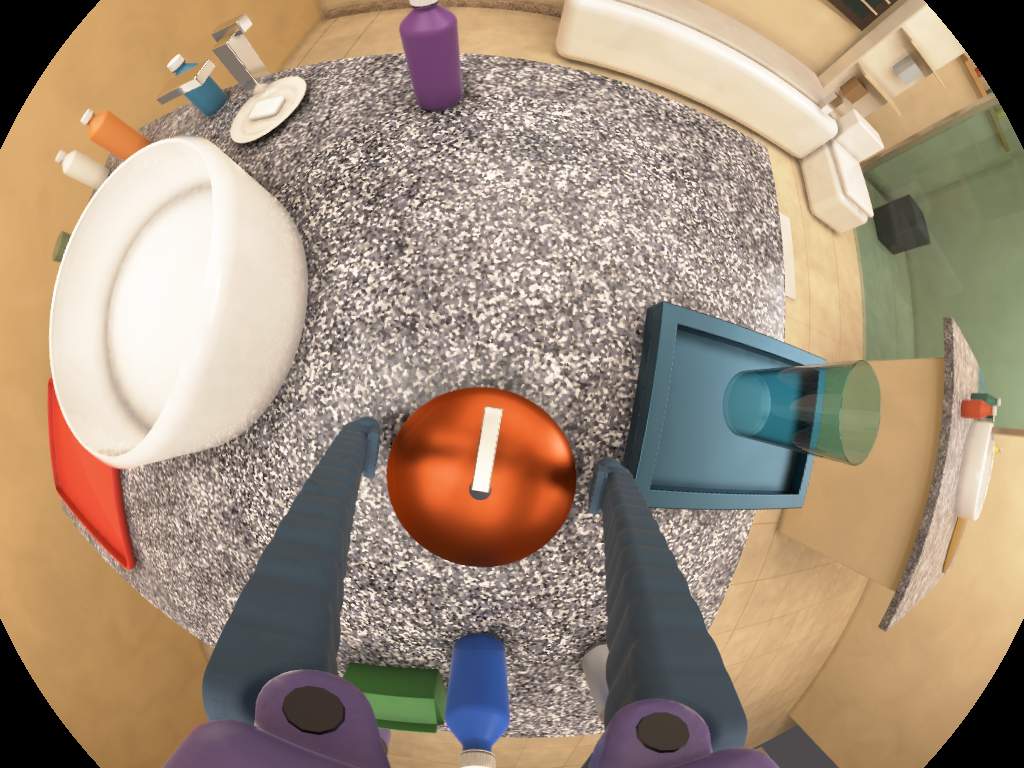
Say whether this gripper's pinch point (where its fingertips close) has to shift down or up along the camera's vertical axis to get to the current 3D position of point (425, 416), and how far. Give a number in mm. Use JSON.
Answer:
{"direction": "up", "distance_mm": 43}

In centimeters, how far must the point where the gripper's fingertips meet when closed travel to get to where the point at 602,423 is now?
12.5

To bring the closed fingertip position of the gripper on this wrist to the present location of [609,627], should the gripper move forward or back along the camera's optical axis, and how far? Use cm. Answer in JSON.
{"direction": "back", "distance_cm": 19.8}

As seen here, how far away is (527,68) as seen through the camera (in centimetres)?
32.3

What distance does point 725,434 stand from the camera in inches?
12.68

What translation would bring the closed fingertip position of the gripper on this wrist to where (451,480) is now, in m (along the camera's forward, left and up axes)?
(-0.008, 0.030, -0.012)

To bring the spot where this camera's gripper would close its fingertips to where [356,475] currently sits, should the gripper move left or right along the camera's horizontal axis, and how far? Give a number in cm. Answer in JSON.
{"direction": "left", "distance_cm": 5.8}

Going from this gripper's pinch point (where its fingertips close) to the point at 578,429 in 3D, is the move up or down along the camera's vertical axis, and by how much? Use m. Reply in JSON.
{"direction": "up", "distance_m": 0.027}

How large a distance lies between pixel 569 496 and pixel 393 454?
6.61 inches

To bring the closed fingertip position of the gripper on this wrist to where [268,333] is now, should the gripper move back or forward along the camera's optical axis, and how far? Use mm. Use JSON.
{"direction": "back", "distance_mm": 41}

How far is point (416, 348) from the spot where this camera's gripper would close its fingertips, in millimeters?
130

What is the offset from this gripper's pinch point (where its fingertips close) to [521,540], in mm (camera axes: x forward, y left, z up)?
(3, -32, -75)

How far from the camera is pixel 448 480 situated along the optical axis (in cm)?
28.5

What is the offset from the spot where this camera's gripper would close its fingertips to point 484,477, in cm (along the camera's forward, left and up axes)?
(-1.4, 0.0, -0.7)

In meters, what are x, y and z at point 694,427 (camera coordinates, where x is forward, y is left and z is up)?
(0.319, -0.192, -0.046)

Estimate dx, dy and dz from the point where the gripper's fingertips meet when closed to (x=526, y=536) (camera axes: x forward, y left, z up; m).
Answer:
(0.003, -0.037, -0.071)

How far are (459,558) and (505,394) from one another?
165 millimetres

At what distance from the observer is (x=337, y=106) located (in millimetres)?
309

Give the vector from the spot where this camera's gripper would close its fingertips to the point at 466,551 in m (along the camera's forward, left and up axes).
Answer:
(0.001, 0.020, -0.087)

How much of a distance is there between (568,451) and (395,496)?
0.167m
